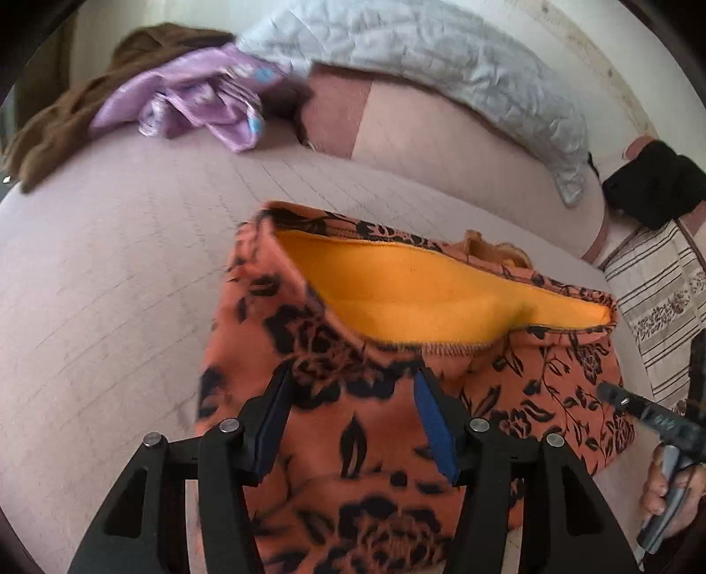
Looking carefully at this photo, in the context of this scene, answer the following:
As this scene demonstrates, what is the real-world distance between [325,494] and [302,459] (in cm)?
1.9

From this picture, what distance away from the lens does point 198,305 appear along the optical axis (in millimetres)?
174

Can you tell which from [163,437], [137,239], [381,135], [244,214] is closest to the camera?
[163,437]

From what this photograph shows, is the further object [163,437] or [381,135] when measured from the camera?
[381,135]

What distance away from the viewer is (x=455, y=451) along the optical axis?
0.069 metres

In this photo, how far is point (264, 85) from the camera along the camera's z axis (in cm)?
26.3

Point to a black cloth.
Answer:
[657,186]

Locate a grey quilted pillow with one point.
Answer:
(441,58)

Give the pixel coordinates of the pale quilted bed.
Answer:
[110, 274]

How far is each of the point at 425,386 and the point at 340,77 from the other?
451mm

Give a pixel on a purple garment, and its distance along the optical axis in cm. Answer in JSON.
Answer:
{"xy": [198, 102], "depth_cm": 23.7}

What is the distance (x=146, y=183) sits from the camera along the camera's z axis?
22.4cm

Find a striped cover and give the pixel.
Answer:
[662, 300]

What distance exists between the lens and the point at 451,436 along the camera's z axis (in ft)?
0.241

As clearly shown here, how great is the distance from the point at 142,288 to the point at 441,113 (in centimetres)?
47.3

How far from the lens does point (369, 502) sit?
0.096 metres

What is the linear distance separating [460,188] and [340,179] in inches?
10.22

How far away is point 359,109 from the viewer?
358mm

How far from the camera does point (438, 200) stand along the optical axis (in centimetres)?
39.4

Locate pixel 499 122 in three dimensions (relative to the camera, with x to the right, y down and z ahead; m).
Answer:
(0.244, -0.299, 0.327)

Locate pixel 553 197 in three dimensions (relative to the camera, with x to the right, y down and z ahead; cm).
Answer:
(45.9, -23.9, 45.8)

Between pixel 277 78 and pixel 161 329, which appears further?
pixel 277 78
